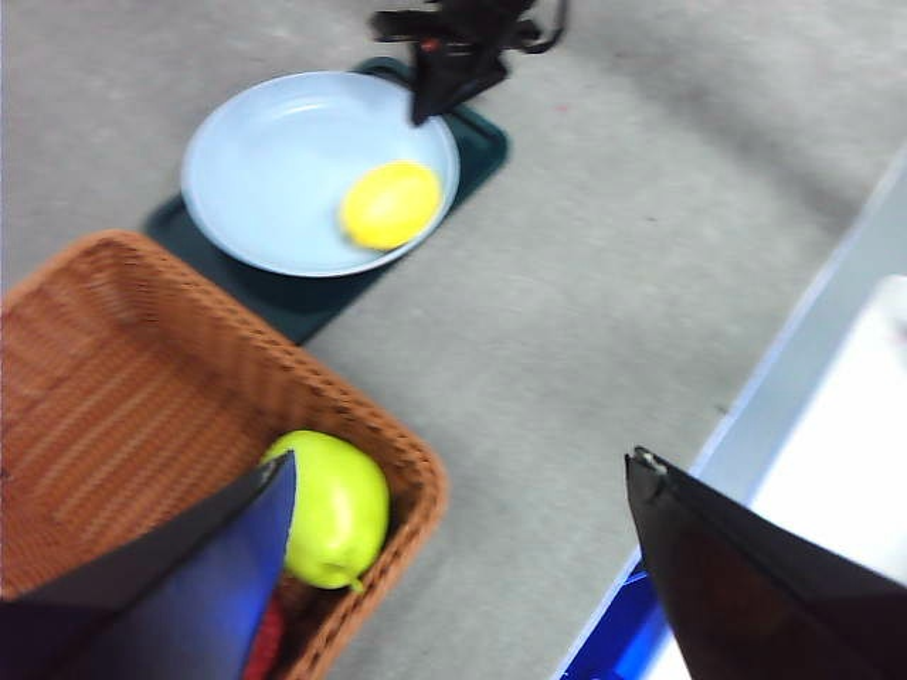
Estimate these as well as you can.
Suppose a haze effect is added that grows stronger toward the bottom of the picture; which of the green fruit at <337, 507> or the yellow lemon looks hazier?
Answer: the green fruit
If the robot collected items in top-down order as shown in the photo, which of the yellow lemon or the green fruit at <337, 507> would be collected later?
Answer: the green fruit
